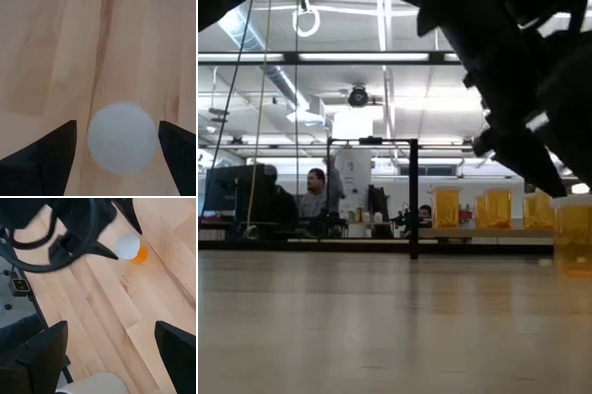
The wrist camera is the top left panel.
**Determine whether the white cap at (121, 137) is within 0.95 inches of the end-effector fingertips.**
yes

